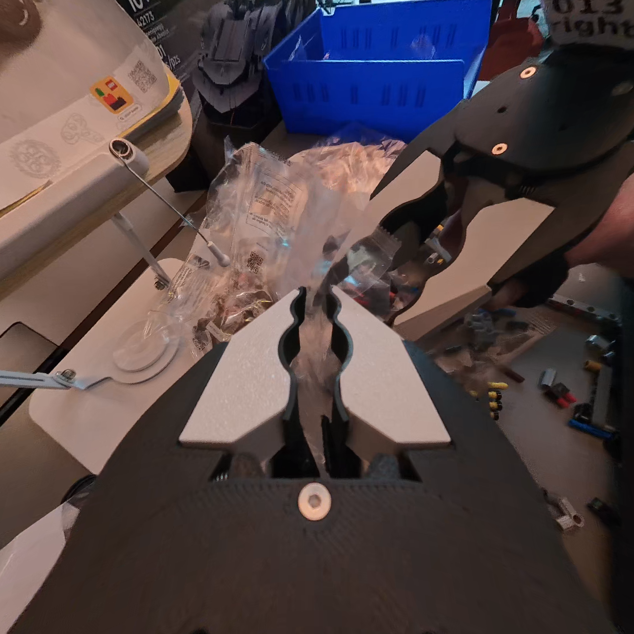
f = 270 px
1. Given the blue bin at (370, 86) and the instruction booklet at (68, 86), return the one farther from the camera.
The blue bin
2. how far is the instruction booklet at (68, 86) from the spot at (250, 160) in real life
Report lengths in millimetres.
190 millimetres
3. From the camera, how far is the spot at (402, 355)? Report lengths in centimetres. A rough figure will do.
9 centimetres
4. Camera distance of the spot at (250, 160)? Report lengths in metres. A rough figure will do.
0.32 metres
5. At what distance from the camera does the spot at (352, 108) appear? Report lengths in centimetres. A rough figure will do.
40 centimetres
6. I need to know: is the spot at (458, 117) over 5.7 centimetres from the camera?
Yes
